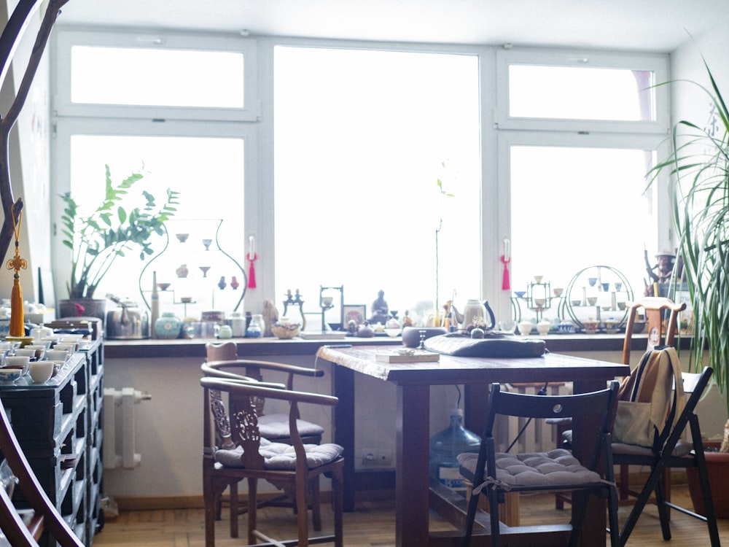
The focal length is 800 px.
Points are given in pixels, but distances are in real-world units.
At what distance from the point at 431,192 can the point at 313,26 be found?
4.00ft

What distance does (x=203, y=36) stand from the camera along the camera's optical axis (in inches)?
187

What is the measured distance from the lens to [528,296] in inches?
200

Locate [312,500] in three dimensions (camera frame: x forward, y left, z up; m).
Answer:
(3.78, 0.25, -1.07)

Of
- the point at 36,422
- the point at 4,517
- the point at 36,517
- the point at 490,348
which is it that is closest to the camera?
the point at 4,517

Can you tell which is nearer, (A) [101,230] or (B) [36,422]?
(B) [36,422]

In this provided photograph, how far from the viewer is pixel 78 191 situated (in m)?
4.62

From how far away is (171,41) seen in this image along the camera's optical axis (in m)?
4.71

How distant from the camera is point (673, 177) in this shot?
519 centimetres

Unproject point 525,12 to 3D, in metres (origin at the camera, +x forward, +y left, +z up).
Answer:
(4.46, -0.89, 1.45)

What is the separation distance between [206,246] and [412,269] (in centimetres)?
125

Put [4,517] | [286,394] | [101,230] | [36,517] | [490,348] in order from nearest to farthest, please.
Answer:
[4,517]
[36,517]
[286,394]
[490,348]
[101,230]

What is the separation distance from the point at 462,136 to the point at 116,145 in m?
2.11

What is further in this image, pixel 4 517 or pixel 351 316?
pixel 351 316

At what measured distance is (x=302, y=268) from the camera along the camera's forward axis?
15.9 ft

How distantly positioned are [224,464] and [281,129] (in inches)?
96.9

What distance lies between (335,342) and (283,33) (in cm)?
188

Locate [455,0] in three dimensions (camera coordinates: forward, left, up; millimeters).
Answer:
(4281, -488, 1457)

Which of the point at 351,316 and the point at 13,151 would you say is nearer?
the point at 13,151

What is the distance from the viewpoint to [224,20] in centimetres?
455

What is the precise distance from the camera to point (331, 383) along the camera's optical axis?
4.44 m

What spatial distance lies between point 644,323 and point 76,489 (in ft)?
11.9

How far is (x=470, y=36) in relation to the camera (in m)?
4.87
